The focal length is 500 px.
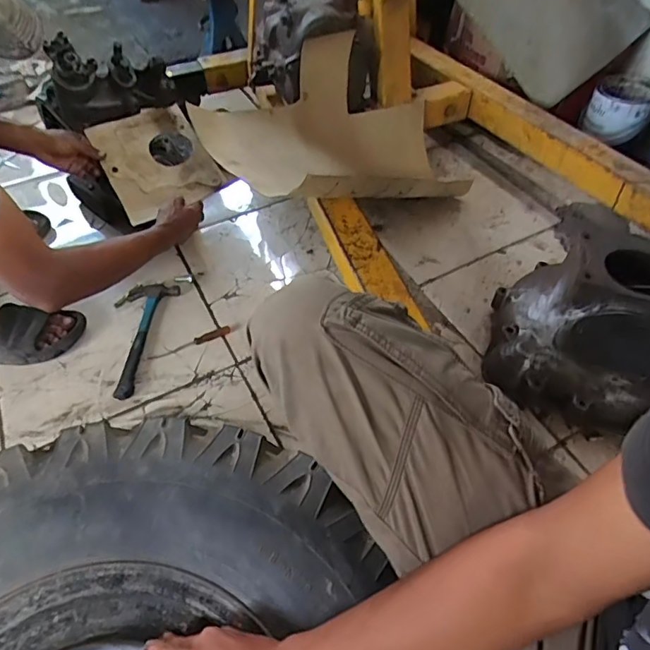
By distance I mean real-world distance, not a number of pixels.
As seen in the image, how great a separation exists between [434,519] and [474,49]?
1.179 meters

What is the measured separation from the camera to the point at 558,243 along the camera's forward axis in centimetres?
104.8

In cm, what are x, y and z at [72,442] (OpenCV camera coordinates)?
(-30.6, 14.3, 60.8)

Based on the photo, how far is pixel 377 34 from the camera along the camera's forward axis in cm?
107.3

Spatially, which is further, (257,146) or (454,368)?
(257,146)

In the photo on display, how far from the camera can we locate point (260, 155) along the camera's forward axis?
91.7 cm

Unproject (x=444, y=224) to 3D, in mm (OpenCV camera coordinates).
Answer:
(260, -220, 1102)

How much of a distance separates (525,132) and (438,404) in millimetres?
887

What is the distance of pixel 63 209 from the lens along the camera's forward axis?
1.183 m

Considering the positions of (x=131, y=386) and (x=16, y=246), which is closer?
(x=16, y=246)

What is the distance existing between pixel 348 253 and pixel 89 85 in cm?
57.0

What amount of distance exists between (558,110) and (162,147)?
2.707 feet

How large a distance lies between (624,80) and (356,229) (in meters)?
0.607

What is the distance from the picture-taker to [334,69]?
0.994 m

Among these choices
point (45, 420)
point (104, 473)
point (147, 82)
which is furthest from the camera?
point (147, 82)

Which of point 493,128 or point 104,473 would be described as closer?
point 104,473

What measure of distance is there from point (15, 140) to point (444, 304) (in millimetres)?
832

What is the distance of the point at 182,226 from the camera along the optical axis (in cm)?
86.7

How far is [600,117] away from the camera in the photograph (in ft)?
3.437

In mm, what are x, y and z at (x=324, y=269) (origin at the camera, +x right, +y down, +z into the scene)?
(-2, -120, 1087)

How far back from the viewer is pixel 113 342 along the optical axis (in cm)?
94.3

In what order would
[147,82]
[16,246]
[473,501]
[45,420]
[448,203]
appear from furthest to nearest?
[448,203] → [147,82] → [45,420] → [16,246] → [473,501]

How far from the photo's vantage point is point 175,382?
900 millimetres
